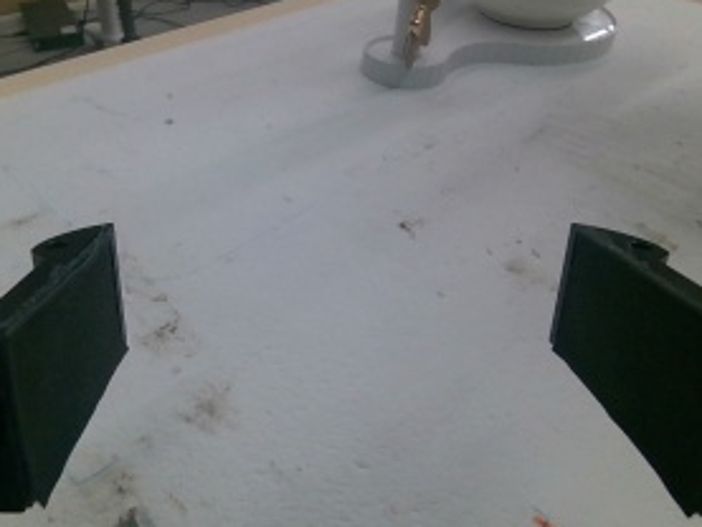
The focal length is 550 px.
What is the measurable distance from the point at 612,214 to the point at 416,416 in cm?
16.1

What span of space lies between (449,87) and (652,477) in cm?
26.9

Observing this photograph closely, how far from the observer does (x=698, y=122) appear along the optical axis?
1.203 ft

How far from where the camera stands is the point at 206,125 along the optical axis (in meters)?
0.312

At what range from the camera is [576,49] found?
0.419 meters

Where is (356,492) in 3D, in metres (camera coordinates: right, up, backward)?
(0.001, -0.067, -0.165)

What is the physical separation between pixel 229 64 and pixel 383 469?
304 mm

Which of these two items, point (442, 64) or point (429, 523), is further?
point (442, 64)

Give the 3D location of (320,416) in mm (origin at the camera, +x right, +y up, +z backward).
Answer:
(-11, -50, -182)

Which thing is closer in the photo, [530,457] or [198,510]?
[198,510]

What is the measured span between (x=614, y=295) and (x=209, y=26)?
0.419m

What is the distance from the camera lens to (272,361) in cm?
19.6

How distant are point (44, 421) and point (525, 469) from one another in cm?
14.9

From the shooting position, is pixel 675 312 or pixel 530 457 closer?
pixel 675 312

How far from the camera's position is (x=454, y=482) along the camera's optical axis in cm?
17.1

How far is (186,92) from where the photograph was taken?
342 millimetres

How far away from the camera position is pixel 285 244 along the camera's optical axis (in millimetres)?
243

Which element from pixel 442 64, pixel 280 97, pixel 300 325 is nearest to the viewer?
pixel 300 325

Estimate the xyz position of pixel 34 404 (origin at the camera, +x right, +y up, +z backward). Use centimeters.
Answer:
(-4.1, -1.8, -6.7)

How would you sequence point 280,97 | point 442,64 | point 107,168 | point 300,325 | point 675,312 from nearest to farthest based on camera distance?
point 675,312 → point 300,325 → point 107,168 → point 280,97 → point 442,64

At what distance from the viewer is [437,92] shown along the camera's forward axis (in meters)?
0.369

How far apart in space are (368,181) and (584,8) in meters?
0.250

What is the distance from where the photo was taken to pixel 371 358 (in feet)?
0.660
